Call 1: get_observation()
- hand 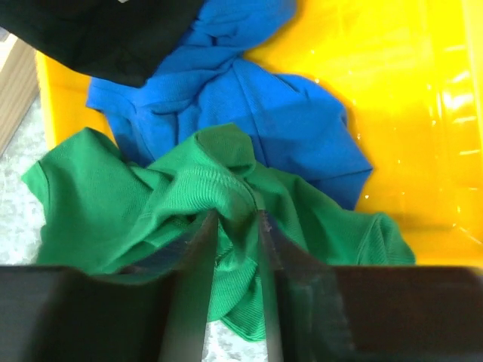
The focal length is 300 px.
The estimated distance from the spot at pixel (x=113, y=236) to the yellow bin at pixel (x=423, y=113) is 26.3 centimeters.
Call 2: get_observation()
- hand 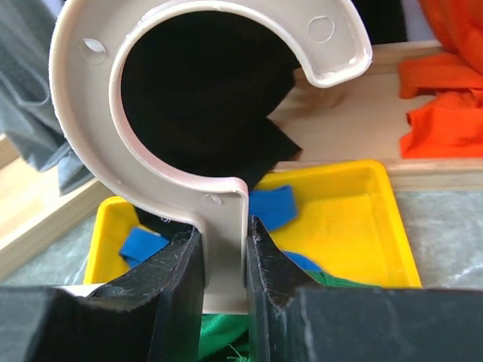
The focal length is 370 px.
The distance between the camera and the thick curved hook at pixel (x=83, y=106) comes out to 10.3 centimeters.
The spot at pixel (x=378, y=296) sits 3.3 centimeters from the camera.
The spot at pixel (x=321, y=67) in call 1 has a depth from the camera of 25.5 centimeters.
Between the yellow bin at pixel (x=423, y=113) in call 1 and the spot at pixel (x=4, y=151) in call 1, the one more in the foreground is the yellow bin at pixel (x=423, y=113) in call 1.
